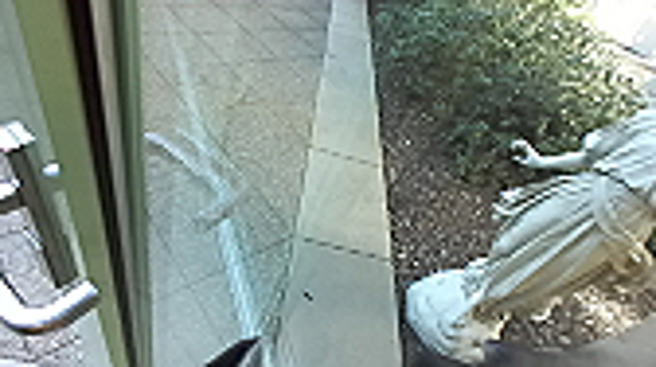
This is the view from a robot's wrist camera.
1. Say the depth of the paved strip located at (x=341, y=197). Reply in plain English.
Roughly 5.3 feet.
2. Find the distance between the pale draped statue located at (x=556, y=236) and the camera. Reply in plain English.
It's 2.9 feet away.
3. Answer this for the image: the spot at pixel (x=353, y=224) closer to the camera than the spot at pixel (x=513, y=193)?
Nope
4. what depth is the spot at pixel (x=400, y=298) at
Reply in plain English.
Depth: 4.6 feet.
5. Let me check the distance from the spot at pixel (x=83, y=119) to the paved strip located at (x=341, y=197). Reply in plain English.
Roughly 4.6 feet in a straight line.
6. Need the closer of the spot at pixel (x=283, y=267) and the spot at pixel (x=474, y=201) to the camera. Reply in plain English.
The spot at pixel (x=283, y=267).
7. Camera distance of the spot at pixel (x=83, y=119)? Reply in plain English.
Close to 0.8 feet.
8. Quick check: how far is the spot at pixel (x=353, y=224) from the pale draped statue located at (x=556, y=236)? Reply in plain English.
They're about 2.7 feet apart.
